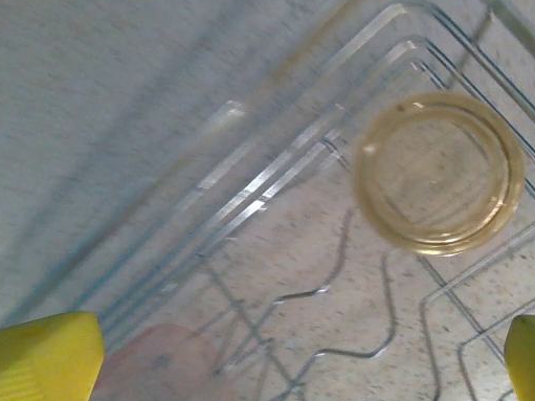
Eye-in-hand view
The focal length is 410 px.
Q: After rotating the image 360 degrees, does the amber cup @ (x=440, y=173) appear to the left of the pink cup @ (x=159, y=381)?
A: no
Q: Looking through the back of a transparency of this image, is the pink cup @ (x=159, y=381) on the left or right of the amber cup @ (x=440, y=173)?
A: right
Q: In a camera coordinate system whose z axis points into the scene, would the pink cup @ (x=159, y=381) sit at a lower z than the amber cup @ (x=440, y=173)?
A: no
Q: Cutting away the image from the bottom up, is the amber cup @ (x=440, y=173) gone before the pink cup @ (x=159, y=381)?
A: no
